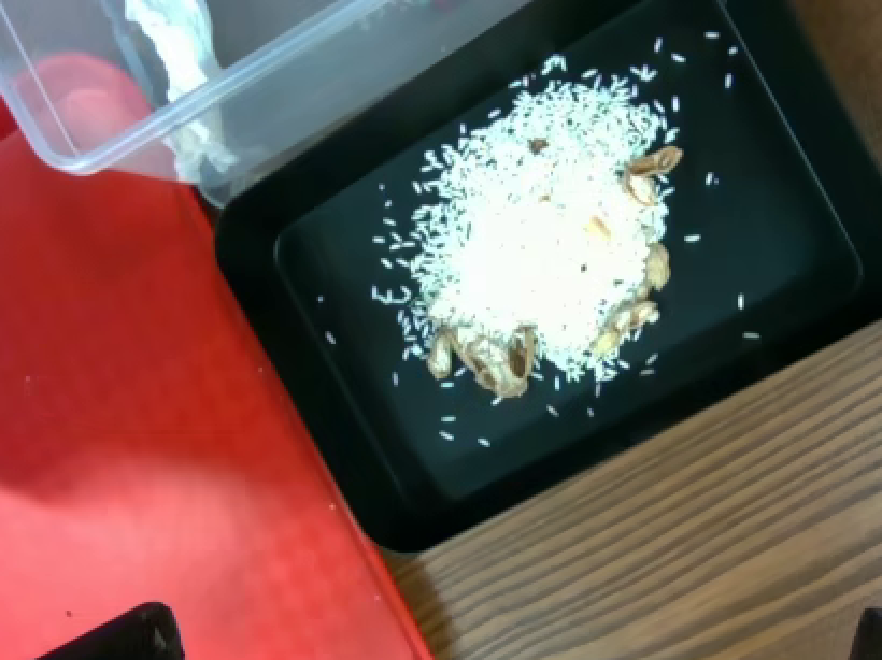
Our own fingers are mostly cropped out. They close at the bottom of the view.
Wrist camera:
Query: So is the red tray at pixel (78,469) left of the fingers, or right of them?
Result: left
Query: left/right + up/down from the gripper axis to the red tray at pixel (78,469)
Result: 24.8 cm left / 13.5 cm down
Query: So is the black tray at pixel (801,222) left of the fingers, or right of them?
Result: right
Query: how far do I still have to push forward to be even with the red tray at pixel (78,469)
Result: about 26.2 cm
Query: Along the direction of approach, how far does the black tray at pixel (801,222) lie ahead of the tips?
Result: about 24.9 cm
